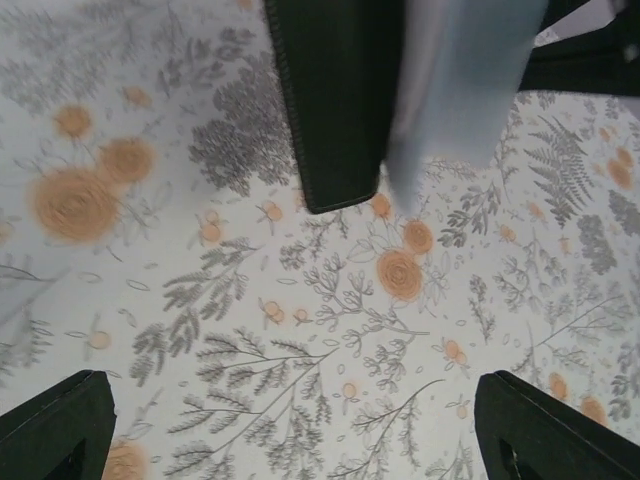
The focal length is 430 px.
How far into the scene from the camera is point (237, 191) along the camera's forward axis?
0.286 meters

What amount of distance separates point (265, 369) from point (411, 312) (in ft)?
0.392

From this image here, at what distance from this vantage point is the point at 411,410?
286mm

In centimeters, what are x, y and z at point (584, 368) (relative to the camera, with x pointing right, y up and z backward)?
(22.3, -10.9, -38.1)

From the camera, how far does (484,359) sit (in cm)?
33.1

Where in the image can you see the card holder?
(343, 111)

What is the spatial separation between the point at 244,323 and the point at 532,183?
341mm

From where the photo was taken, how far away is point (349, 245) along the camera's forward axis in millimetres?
313

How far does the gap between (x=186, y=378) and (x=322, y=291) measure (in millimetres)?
103

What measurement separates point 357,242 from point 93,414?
0.806ft

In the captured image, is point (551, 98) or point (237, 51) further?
point (551, 98)

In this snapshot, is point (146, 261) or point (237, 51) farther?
point (237, 51)

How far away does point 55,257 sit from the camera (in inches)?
8.59

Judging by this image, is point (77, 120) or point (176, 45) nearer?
point (77, 120)

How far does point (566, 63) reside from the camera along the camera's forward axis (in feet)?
0.613

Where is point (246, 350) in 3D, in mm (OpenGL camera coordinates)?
(-43, -64, -249)

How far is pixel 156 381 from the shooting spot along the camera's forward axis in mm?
220

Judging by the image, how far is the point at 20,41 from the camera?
252 mm
